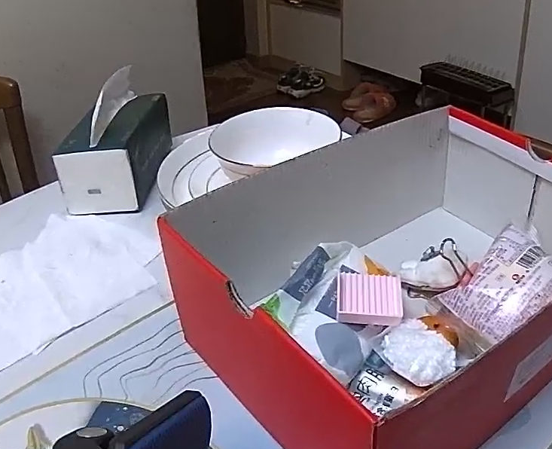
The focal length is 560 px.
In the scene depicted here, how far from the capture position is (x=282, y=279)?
0.445 meters

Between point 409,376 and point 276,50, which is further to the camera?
point 276,50

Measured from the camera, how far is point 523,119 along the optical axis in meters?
2.001

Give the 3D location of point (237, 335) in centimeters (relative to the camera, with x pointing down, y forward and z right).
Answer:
(6.1, 31.1, -2.2)

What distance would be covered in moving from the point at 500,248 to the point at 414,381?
0.103m

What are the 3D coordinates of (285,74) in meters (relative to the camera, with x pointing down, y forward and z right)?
(-0.790, 2.915, 0.029)

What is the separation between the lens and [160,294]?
0.462 meters

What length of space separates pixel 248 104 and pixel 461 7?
3.723ft

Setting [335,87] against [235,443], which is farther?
[335,87]

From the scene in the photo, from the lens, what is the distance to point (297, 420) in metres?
0.284

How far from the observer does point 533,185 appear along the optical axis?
1.381 feet

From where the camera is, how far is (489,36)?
6.493 feet

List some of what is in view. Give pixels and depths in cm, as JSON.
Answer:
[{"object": "labelled plastic packet", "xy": [507, 279], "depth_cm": 32.3}, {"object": "white crumpled wad", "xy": [419, 352], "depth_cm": 32.6}]

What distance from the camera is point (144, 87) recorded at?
135.3cm

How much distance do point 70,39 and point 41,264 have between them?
2.793ft

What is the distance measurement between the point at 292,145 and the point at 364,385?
254 mm

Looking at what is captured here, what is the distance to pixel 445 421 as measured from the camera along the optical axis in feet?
0.817
